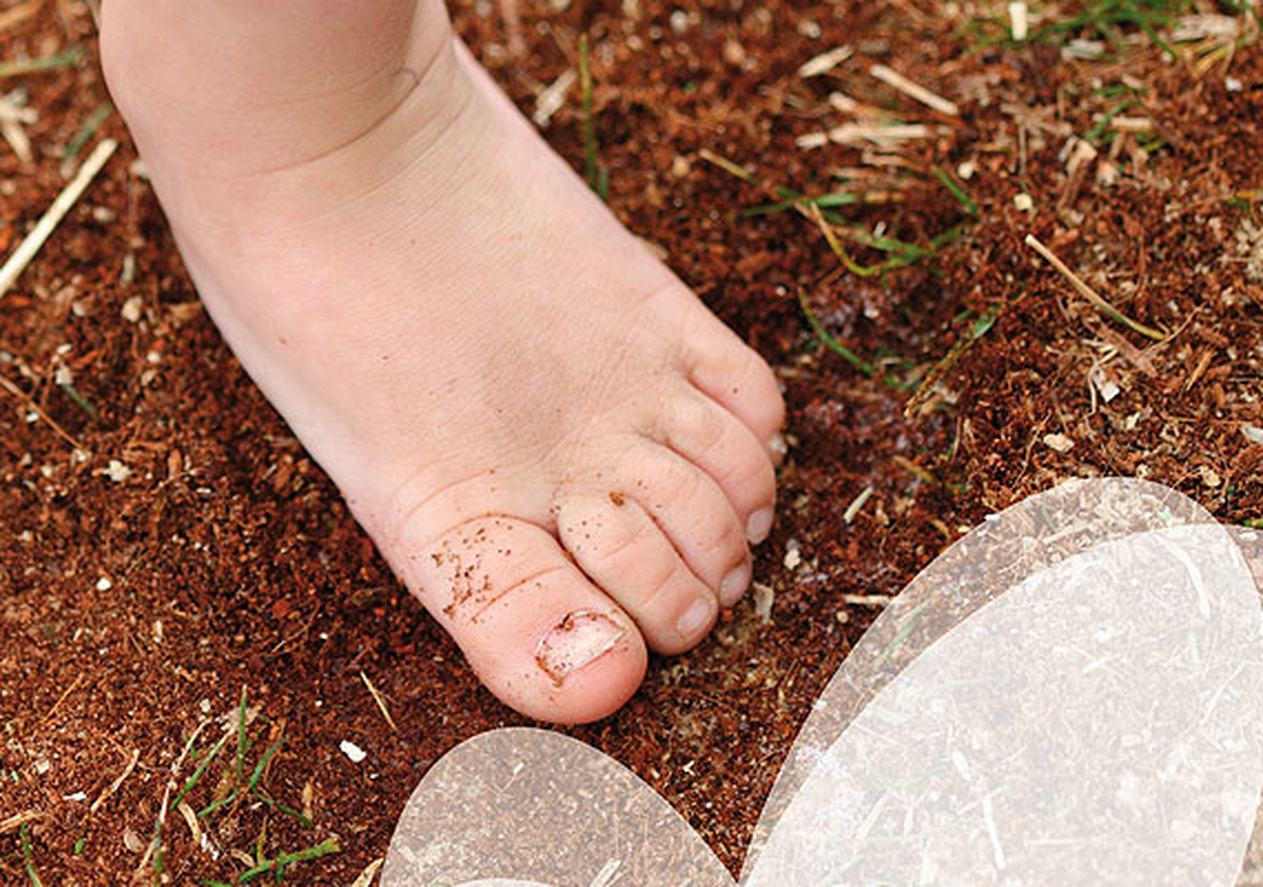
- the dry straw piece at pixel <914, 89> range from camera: 28.2 cm.
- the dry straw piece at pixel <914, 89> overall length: 1.4 cm.
